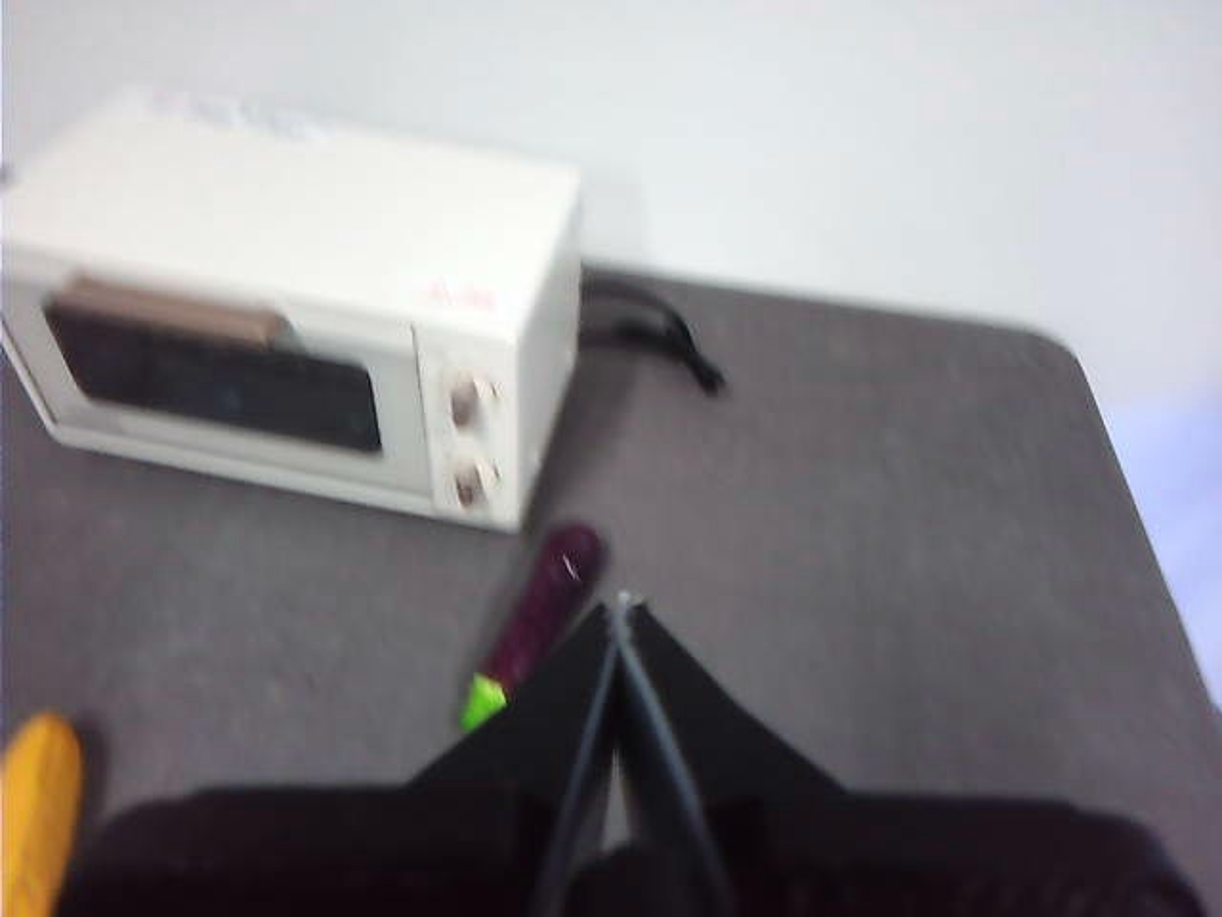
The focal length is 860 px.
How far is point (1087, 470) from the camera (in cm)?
79.3
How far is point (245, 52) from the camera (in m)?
0.805
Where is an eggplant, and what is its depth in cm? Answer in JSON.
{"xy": [537, 616], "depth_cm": 57.6}
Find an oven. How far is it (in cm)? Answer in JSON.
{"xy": [294, 316], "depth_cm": 52.7}
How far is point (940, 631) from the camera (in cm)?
64.9
